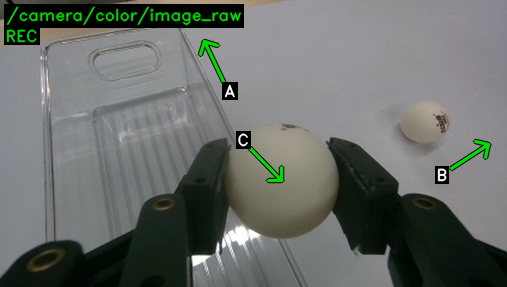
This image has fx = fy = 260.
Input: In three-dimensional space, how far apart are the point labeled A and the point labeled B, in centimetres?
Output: about 32.5 cm
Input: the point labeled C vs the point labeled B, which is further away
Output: the point labeled B
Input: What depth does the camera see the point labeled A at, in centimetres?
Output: about 31.0 cm
